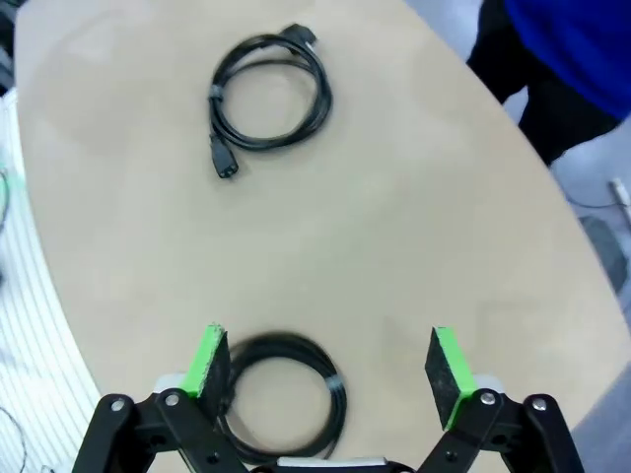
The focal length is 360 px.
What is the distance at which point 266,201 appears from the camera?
0.372 metres

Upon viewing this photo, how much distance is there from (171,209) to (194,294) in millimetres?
98

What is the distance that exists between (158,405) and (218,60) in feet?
1.430

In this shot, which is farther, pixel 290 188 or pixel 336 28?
pixel 336 28

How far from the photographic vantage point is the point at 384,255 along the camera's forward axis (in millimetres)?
362

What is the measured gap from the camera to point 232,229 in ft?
1.204

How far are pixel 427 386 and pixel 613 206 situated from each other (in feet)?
5.658

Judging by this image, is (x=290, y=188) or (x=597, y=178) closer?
(x=290, y=188)

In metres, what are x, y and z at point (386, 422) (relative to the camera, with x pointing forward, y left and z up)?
(0.329, -0.073, -0.182)

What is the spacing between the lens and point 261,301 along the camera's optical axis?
0.353 metres

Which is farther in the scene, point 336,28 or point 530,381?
point 336,28

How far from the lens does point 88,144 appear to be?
1.273 ft

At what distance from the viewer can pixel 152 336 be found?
344 mm

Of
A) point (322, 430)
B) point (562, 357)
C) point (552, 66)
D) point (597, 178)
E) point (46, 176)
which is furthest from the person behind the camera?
point (597, 178)

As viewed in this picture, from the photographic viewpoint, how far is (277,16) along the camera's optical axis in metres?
0.424

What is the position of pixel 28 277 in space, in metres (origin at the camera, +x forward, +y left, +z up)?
(0.499, 0.529, -0.061)

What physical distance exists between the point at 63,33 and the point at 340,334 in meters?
0.666

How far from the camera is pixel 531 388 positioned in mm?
333

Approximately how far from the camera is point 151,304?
0.351 metres

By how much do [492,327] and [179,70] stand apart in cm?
49.3

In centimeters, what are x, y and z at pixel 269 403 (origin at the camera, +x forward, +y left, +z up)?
(33.3, 4.7, -16.0)

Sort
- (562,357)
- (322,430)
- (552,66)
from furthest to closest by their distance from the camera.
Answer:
(552,66) → (562,357) → (322,430)

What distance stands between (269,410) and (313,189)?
23.4cm
